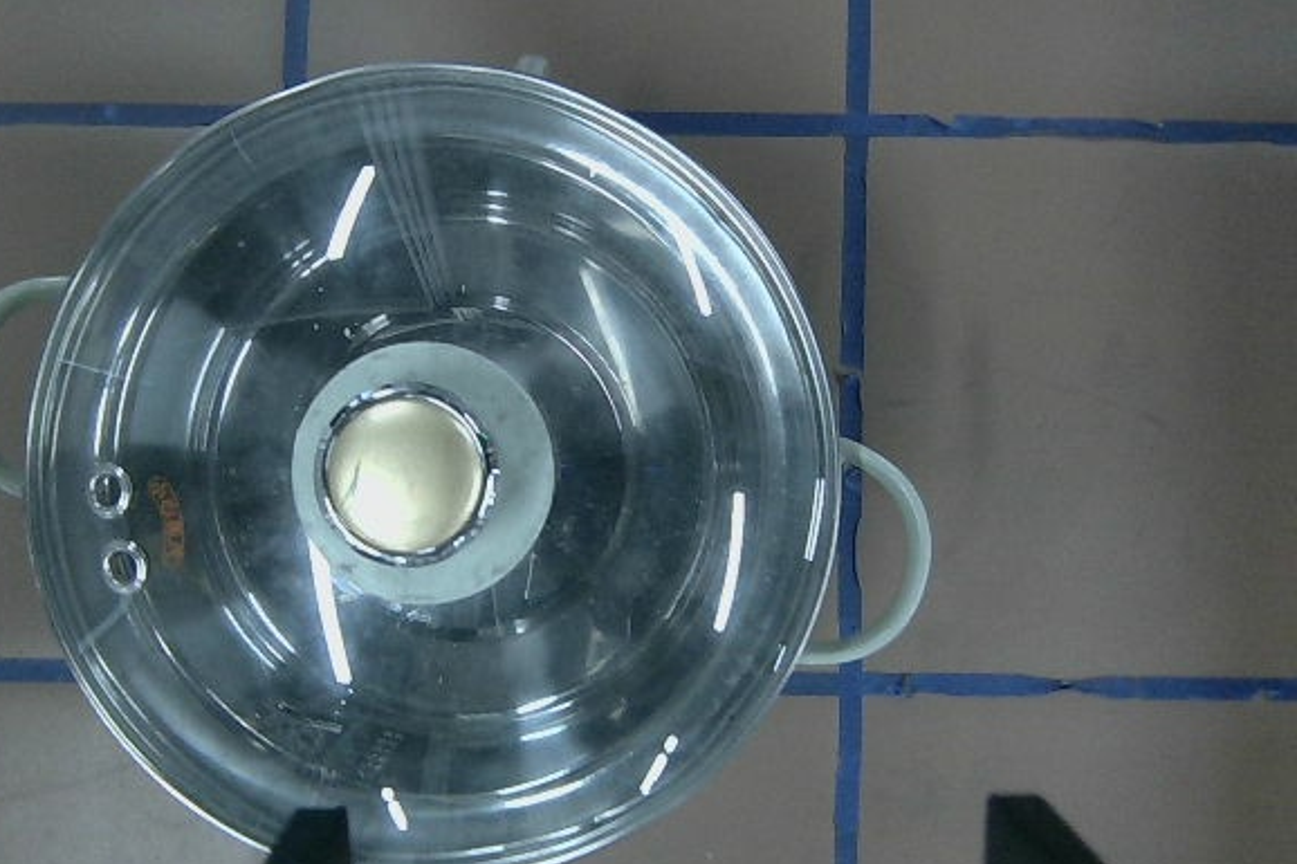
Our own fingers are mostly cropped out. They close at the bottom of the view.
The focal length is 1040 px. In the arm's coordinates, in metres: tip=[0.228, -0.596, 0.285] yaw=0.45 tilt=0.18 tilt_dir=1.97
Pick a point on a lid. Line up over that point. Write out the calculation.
Lid: pixel (431, 490)
Spot straight below the gripper: (614, 638)
Offset right in the picture ~ -0.047 m
Offset up in the picture ~ 0.056 m
Picture right, in the arm's axes = (cos(yaw), sin(yaw)) = (cos(0.45), sin(0.45)) = (0.900, 0.435)
Picture up, in the arm's axes = (-sin(yaw), cos(yaw)) = (-0.435, 0.900)
Move = offset right * picture right + offset up * picture up = -0.047 * (0.900, 0.435) + 0.056 * (-0.435, 0.900) = (-0.067, 0.030) m
Target = tip + move = (0.228, -0.596) + (-0.067, 0.030) = (0.161, -0.566) m
Distance to move = sqrt((-0.067)**2 + 0.030**2) = 0.073 m
Lined up already (within 0.02 m)? 0.073 >= 0.02, so no
